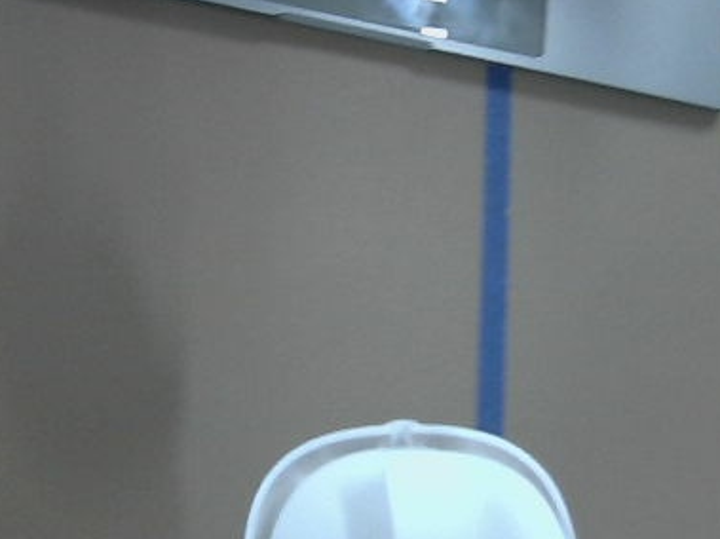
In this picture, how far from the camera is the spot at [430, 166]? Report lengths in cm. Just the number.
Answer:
30.0
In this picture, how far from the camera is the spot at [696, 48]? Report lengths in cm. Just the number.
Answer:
33.1
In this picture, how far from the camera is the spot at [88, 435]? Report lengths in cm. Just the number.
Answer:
25.9
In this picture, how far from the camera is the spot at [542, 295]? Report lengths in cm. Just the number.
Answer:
30.7
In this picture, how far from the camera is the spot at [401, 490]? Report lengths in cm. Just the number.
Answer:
15.4
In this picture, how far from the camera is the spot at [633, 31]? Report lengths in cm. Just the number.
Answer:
32.4
